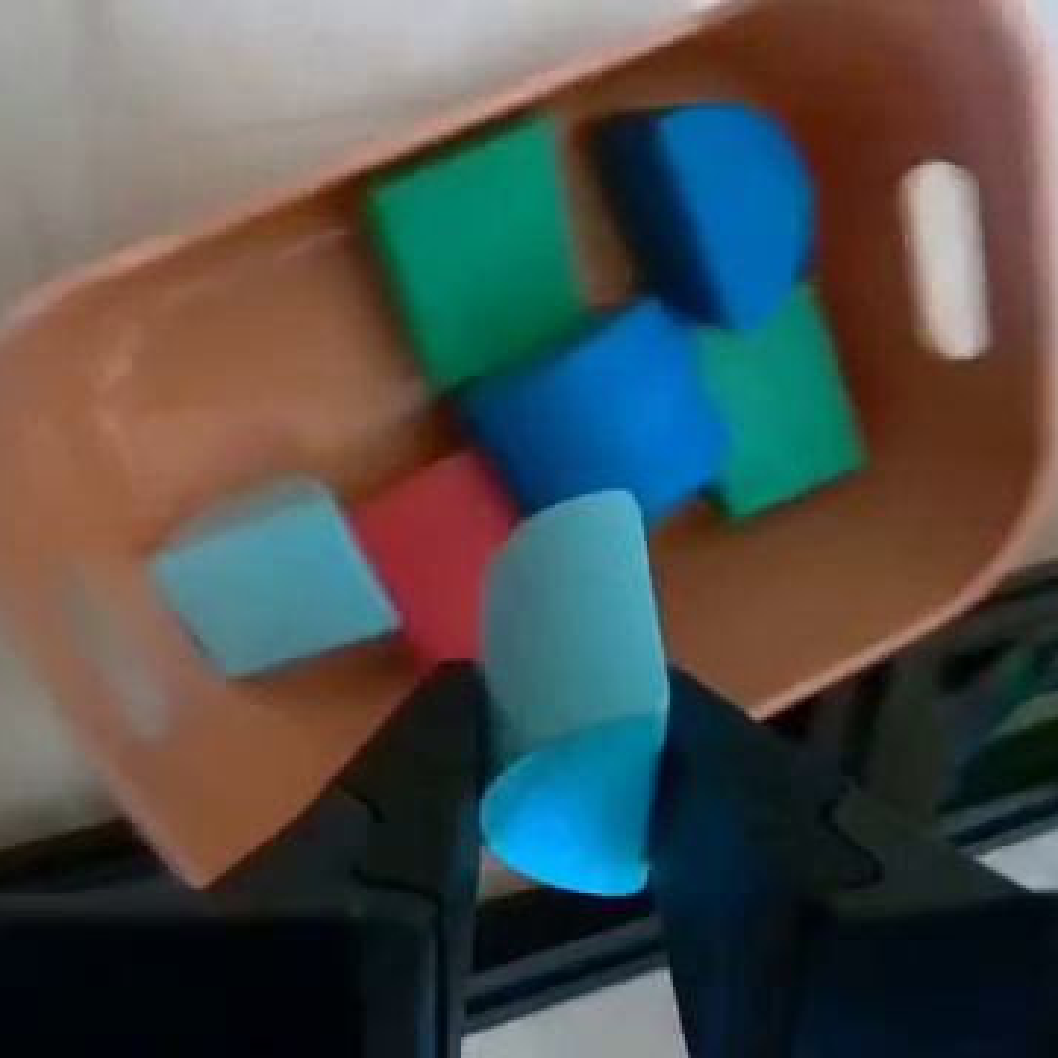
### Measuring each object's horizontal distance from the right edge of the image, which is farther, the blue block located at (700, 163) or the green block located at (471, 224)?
the green block

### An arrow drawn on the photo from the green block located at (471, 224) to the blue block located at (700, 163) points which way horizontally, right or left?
right

